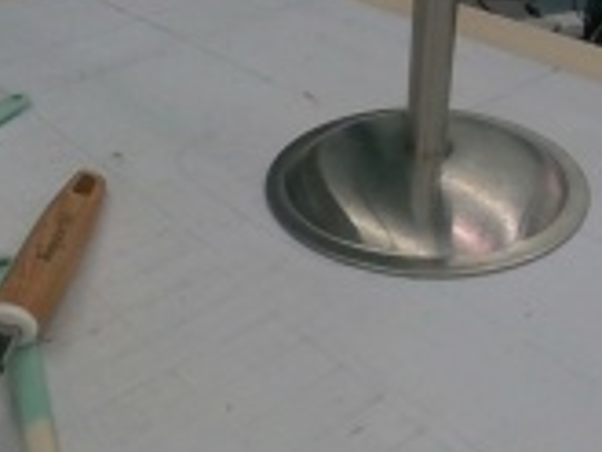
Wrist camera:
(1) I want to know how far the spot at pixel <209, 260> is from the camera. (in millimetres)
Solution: 338
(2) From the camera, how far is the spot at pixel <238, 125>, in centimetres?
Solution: 44.1
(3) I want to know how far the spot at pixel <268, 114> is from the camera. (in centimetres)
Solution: 45.1
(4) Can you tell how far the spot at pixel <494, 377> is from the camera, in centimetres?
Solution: 27.6
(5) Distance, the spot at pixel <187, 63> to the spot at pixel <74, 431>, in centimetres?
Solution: 30.8
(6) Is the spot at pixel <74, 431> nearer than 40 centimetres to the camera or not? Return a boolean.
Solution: True
